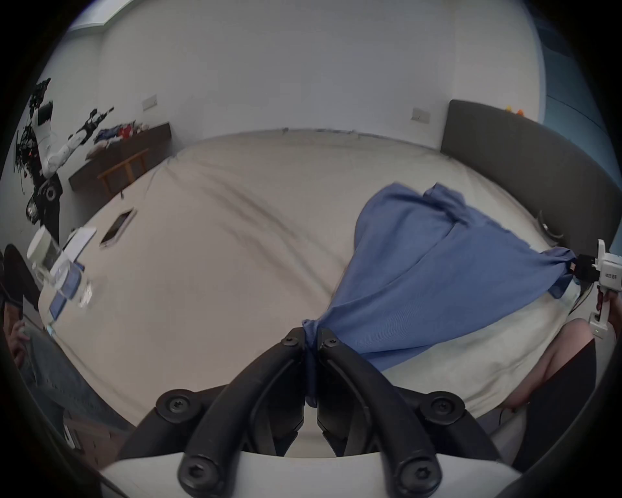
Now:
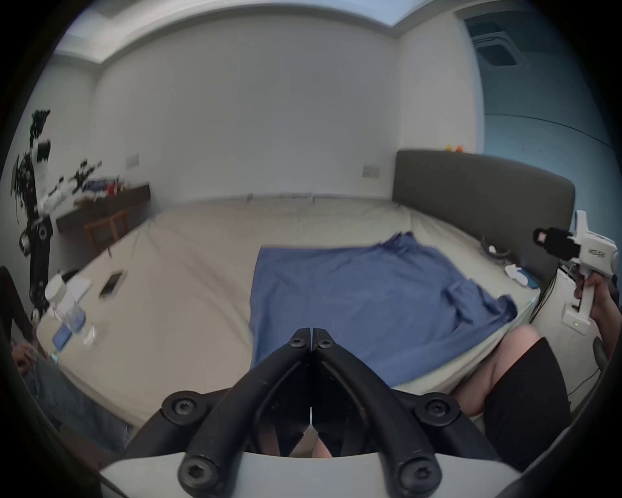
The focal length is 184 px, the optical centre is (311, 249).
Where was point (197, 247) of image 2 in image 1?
[225, 173]
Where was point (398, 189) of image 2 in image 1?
[448, 141]
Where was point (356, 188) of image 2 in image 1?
[403, 131]
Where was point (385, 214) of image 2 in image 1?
[438, 162]
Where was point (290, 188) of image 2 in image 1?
[330, 123]
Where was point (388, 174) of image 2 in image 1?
[438, 123]
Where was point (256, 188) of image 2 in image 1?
[292, 121]
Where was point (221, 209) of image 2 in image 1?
[253, 141]
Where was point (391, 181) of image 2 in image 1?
[441, 131]
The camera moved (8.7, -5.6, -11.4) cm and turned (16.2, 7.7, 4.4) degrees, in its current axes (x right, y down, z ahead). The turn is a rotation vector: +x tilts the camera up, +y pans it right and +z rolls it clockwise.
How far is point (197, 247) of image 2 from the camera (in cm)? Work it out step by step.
Match in image 1: (225, 173)
Lens distortion: too large to triangulate
Depth by eye ~ 59.6 cm
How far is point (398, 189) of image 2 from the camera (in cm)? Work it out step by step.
Match in image 1: (448, 141)
Lens distortion: too large to triangulate
Depth by eye ~ 149.1 cm
